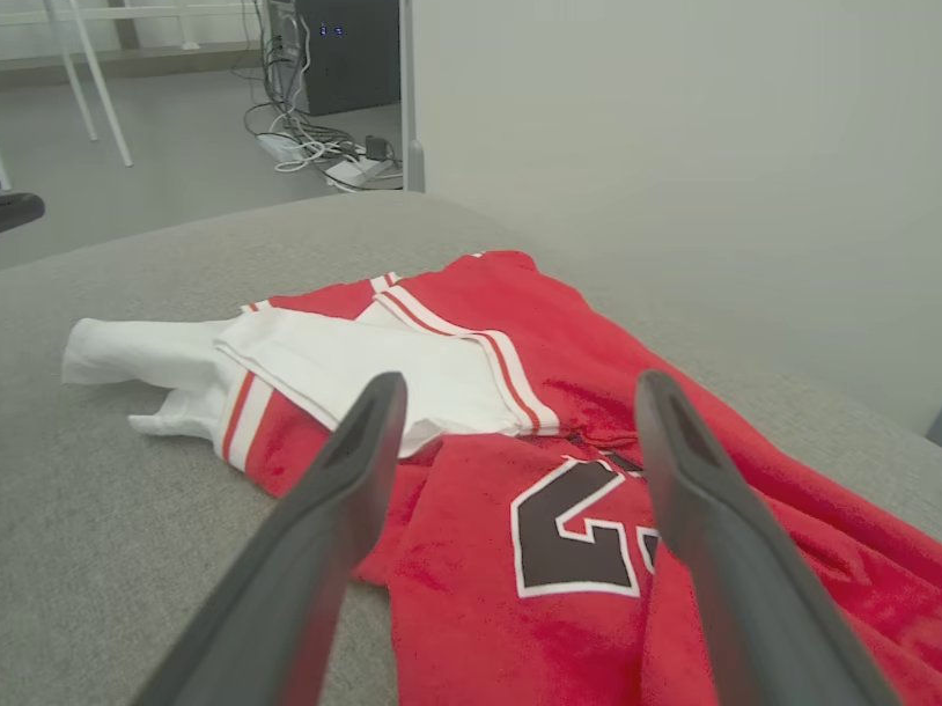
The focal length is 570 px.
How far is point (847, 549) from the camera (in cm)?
20.7
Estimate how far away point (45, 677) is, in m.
0.18
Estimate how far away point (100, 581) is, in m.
0.20
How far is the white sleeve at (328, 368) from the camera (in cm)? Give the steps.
Physical span: about 14.2 cm
Edges: (217, 337), (522, 423)
Span in pixels = sqrt((522 - 217)^2 + (423 - 337)^2) = 317 px
Depth = focal length * physical span / span in pixels = 570 * 14.2 / 317 = 25.5 cm
